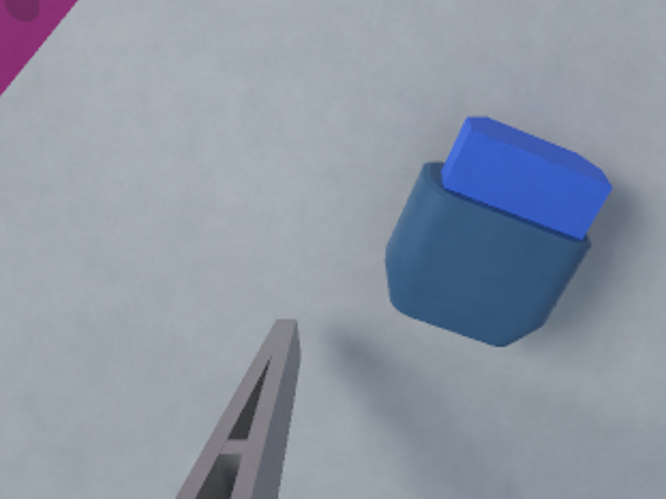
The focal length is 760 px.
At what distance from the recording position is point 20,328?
13.8 centimetres

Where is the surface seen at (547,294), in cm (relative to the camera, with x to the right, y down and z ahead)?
(3.2, 0.7, 11.1)

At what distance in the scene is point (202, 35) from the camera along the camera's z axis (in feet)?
0.363

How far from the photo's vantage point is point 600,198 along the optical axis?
0.344 ft

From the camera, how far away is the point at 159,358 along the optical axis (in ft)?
0.455

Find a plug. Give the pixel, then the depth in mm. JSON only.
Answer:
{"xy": [493, 234], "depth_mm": 107}

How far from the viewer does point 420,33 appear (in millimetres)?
108

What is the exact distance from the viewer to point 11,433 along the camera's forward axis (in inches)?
5.89

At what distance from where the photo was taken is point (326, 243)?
125mm

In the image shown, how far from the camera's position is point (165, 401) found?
0.143 m

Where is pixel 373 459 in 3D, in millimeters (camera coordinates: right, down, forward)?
(8, 40, 146)
